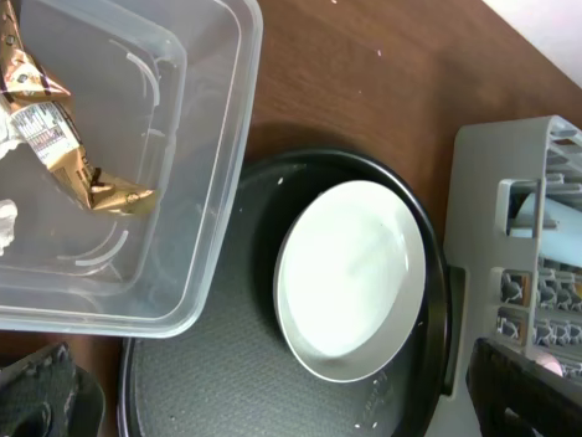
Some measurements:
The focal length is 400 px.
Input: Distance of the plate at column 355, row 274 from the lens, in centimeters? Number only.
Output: 40.2
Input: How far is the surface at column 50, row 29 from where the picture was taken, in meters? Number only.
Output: 0.245
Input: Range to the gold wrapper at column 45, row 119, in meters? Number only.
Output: 0.213
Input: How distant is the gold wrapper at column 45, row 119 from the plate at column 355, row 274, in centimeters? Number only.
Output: 29.4
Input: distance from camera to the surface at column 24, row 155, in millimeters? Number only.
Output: 238
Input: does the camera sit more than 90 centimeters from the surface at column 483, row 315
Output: No.
